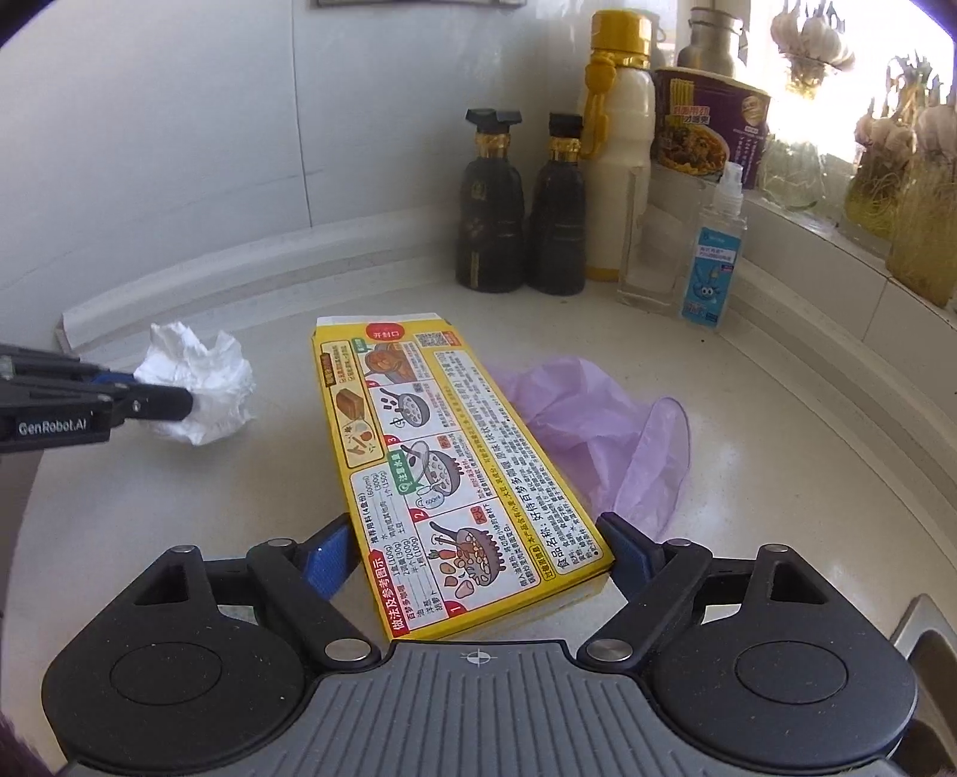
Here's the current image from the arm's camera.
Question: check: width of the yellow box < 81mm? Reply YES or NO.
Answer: YES.

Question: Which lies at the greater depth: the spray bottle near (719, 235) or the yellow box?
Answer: The spray bottle.

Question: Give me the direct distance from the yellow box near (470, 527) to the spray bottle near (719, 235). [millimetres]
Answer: About 293mm.

